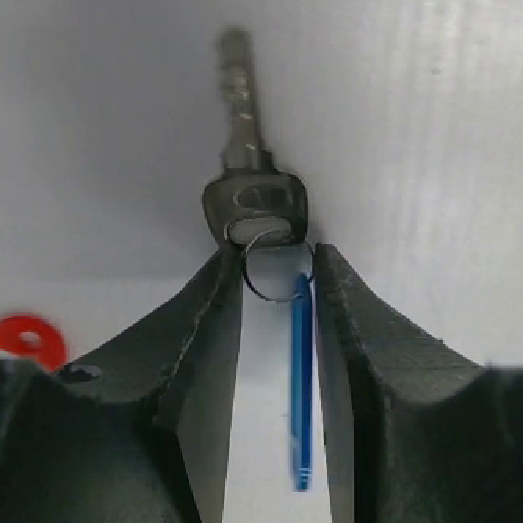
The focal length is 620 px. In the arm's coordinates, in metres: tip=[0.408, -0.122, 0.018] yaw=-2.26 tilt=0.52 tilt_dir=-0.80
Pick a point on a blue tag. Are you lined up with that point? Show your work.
Blue tag: at (302, 315)
Going straight down, the gripper lands at: (281, 254)
Offset right in the image ≈ 0.005 m
Offset up in the image ≈ -0.018 m
Image right, in the arm's axes = (cos(yaw), sin(yaw)) = (cos(-2.26), sin(-2.26)) = (-0.636, -0.772)
Image up, in the arm's axes = (-sin(yaw), cos(yaw)) = (0.772, -0.636)
Move = offset right × image right + offset up × image up = 0.005 × (-0.636, -0.772) + (-0.018) × (0.772, -0.636) = (-0.017, 0.008) m
New position = tip + move = (0.408, -0.122) + (-0.017, 0.008) = (0.391, -0.114) m
Distance to move = √((-0.017)² + 0.008²) = 0.019 m
Lined up (within 0.02 m)? 0.019 < 0.02, so yes
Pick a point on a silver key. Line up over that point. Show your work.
Silver key: at (257, 202)
Going straight down, the gripper lands at: (281, 254)
Offset right in the image ≈ -0.005 m
Offset up in the image ≈ 0.014 m
Image right, in the arm's axes = (cos(yaw), sin(yaw)) = (cos(-2.26), sin(-2.26)) = (-0.636, -0.772)
Image up, in the arm's axes = (-sin(yaw), cos(yaw)) = (0.772, -0.636)
Move = offset right × image right + offset up × image up = -0.005 × (-0.636, -0.772) + 0.014 × (0.772, -0.636) = (0.014, -0.005) m
New position = tip + move = (0.408, -0.122) + (0.014, -0.005) = (0.422, -0.127) m
Distance to move = √(0.014² + (-0.005)²) = 0.015 m
Lined up before the move (within 0.02 m)? 0.015 < 0.02, so yes
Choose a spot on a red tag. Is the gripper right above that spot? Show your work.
Red tag: at (21, 335)
Going straight down, the gripper lands at: (281, 254)
Offset right in the image ≈ -0.067 m
Offset up in the image ≈ -0.023 m
Image right, in the arm's axes = (cos(yaw), sin(yaw)) = (cos(-2.26), sin(-2.26)) = (-0.636, -0.772)
Image up, in the arm's axes = (-sin(yaw), cos(yaw)) = (0.772, -0.636)
Move = offset right × image right + offset up × image up = -0.067 × (-0.636, -0.772) + (-0.023) × (0.772, -0.636) = (0.025, 0.066) m
New position = tip + move = (0.408, -0.122) + (0.025, 0.066) = (0.433, -0.056) m
Distance to move = √(0.025² + 0.066²) = 0.071 m
Lined up (within 0.02 m)? 0.071 ≥ 0.02, so no
